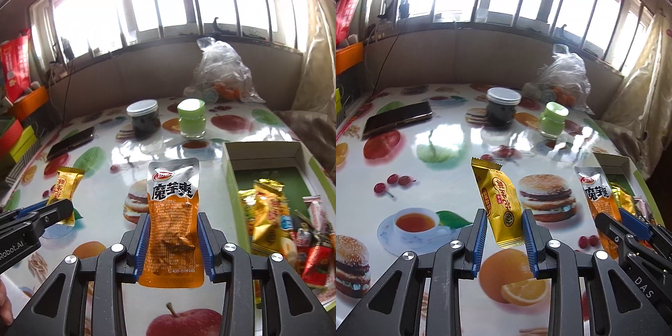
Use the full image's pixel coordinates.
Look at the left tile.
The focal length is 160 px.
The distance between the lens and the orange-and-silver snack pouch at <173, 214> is 12.2 centimetres.
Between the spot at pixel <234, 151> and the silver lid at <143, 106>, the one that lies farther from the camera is the silver lid at <143, 106>.
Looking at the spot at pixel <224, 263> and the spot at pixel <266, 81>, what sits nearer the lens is the spot at pixel <224, 263>.
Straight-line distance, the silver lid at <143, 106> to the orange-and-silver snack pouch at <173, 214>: 27.0 centimetres.
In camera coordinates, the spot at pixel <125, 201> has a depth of 21.7 centimetres.
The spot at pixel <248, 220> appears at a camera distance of 14.1 centimetres.
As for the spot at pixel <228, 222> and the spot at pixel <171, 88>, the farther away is the spot at pixel <171, 88>.
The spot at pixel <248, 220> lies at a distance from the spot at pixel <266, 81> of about 58.7 centimetres.
